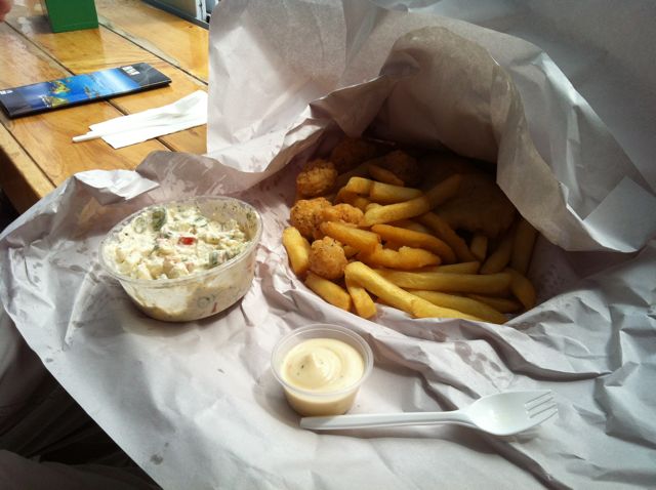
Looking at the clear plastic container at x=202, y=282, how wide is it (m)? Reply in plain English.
The physical width of the clear plastic container at x=202, y=282 comes out to 0.10 m.
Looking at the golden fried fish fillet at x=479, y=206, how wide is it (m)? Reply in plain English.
The physical width of the golden fried fish fillet at x=479, y=206 comes out to 0.06 m.
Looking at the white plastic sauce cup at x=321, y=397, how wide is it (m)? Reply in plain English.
The physical width of the white plastic sauce cup at x=321, y=397 comes out to 0.06 m.
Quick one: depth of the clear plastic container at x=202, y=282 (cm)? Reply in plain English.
The clear plastic container at x=202, y=282 sits 49 cm from the camera.
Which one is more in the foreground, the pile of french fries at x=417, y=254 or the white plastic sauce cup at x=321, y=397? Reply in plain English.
The pile of french fries at x=417, y=254 and the white plastic sauce cup at x=321, y=397 differ in depth, and the closer of them is the white plastic sauce cup.
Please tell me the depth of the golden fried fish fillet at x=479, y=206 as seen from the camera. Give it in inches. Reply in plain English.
The camera is separated from the golden fried fish fillet at x=479, y=206 by 23 in.
